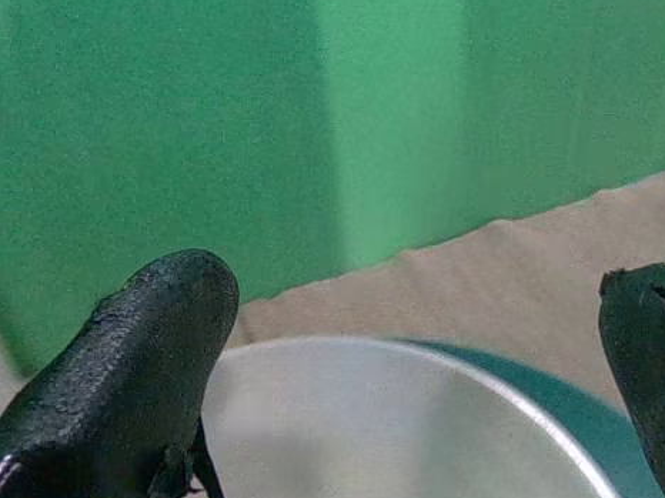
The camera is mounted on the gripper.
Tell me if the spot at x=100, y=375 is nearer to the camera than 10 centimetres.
yep
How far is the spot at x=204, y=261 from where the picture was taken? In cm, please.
Looks like 9 centimetres.
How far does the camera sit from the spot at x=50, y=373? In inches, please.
3 inches from the camera.
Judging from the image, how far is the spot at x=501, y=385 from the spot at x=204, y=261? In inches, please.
They're about 6 inches apart.
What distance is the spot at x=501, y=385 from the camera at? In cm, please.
Roughly 21 centimetres.
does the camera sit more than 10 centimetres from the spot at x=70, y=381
nope
